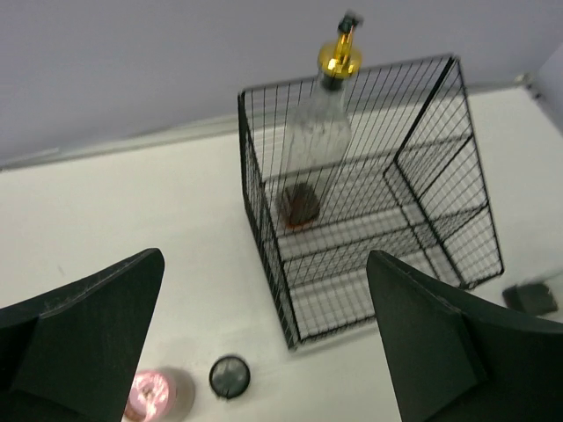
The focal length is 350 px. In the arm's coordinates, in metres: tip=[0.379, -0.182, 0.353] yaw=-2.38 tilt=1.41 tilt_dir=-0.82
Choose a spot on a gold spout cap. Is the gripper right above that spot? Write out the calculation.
Gold spout cap: pixel (339, 57)
Where the gripper would land: (253, 360)
Error right in the image ≈ 0.054 m
Error up in the image ≈ 0.183 m
Image right, in the arm's axes = (cos(yaw), sin(yaw)) = (cos(-2.38), sin(-2.38)) = (-0.724, -0.690)
Image up, in the arm's axes = (-sin(yaw), cos(yaw)) = (0.690, -0.724)
Move = error right × image right + error up × image up = 0.054 × (-0.724, -0.690) + 0.183 × (0.690, -0.724) = (0.087, -0.170) m
Goal = tip + move = (0.379, -0.182) + (0.087, -0.170) = (0.466, -0.352) m
Length of the move = √(0.087² + (-0.170)²) = 0.191 m
Lined up (within 0.02 m)? 0.191 ≥ 0.02, so no
